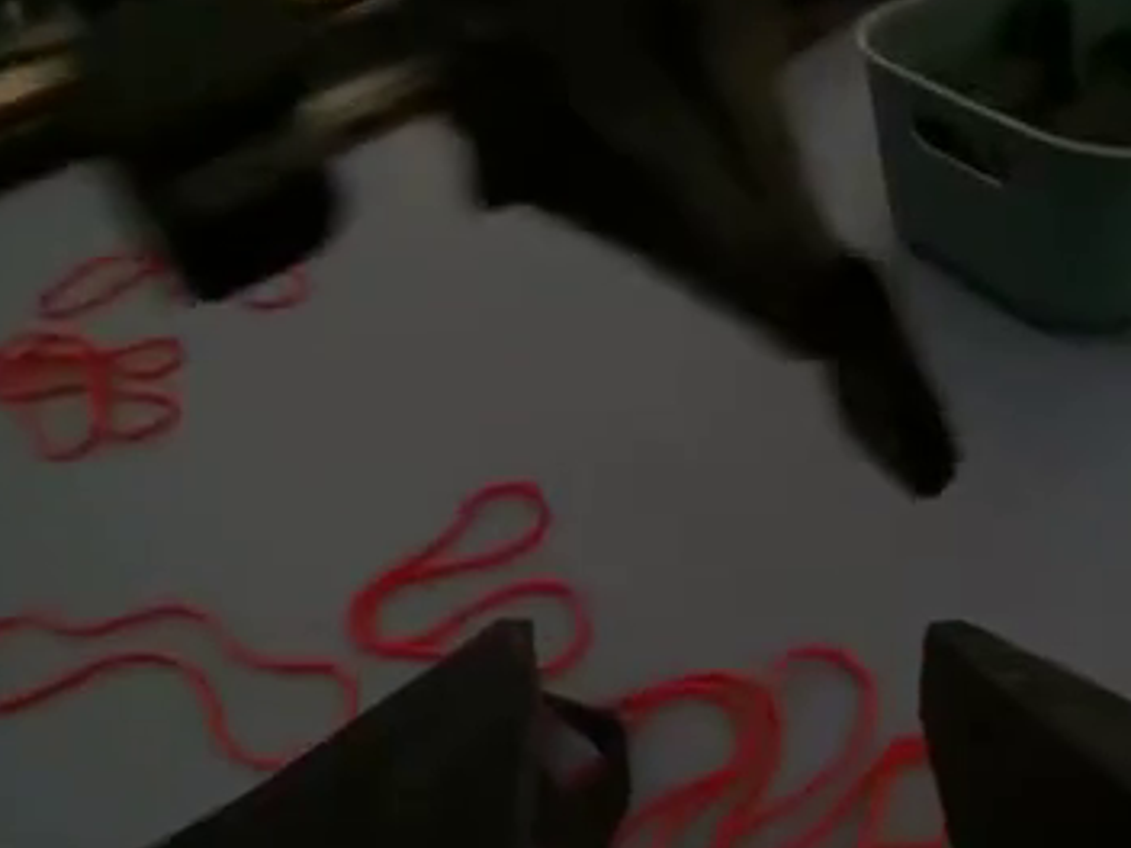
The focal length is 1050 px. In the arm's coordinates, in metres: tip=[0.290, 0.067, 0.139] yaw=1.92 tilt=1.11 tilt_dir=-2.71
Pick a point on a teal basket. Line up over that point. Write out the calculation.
Teal basket: pixel (1071, 223)
Spot straight below the gripper: below the image
Gap right in the image ≈ 0.108 m
Gap up in the image ≈ 0.230 m
Image right, in the arm's axes = (cos(yaw), sin(yaw)) = (cos(1.92), sin(1.92)) = (-0.342, 0.940)
Image up, in the arm's axes = (-sin(yaw), cos(yaw)) = (-0.940, -0.342)
Move = gap right * image right + gap up * image up = 0.108 * (-0.342, 0.940) + 0.230 * (-0.940, -0.342) = (-0.253, 0.023) m
New position = tip + move = (0.290, 0.067) + (-0.253, 0.023) = (0.037, 0.090) m
Distance to move = sqrt((-0.253)^2 + 0.023^2) = 0.254 m
Lined up before moving (within 0.02 m)? 0.254 >= 0.02, so no
